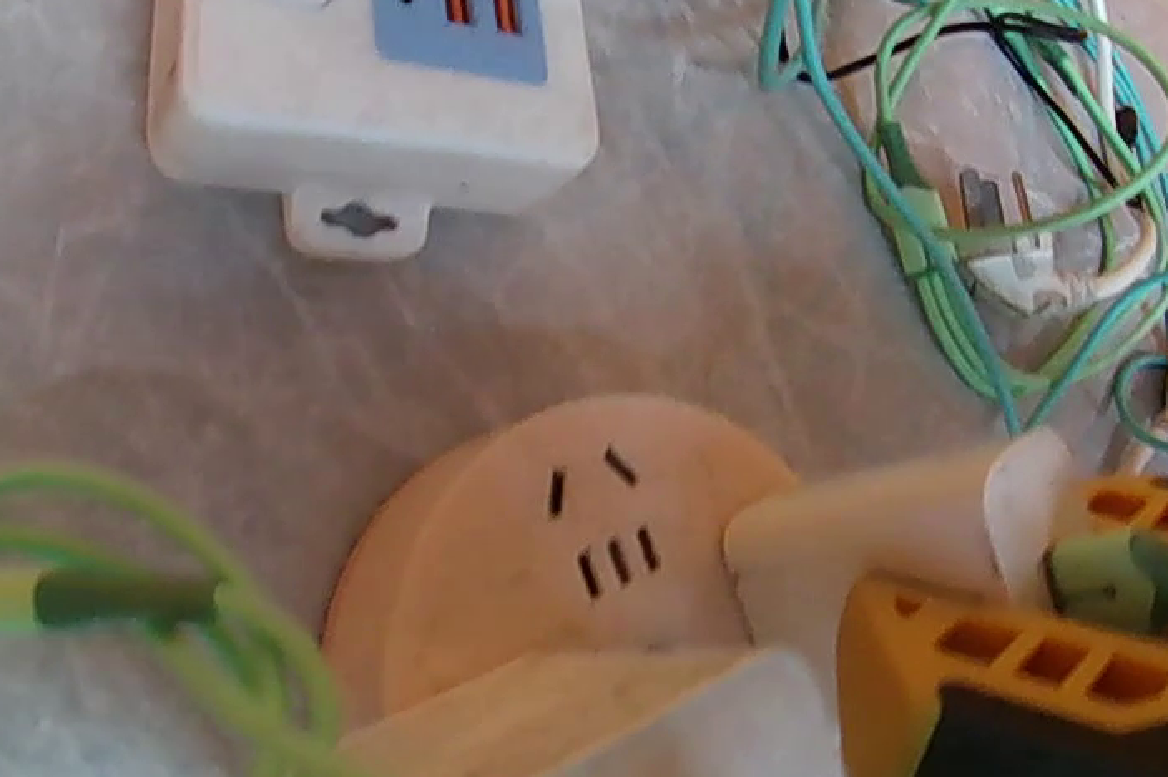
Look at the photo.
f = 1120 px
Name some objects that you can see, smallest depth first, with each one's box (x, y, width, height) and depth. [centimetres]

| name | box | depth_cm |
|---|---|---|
| white power plug | [723, 430, 352, 274] | 14.4 |
| round power socket | [324, 395, 473, 329] | 18.4 |
| white power plug | [960, 169, 200, 148] | 27.5 |

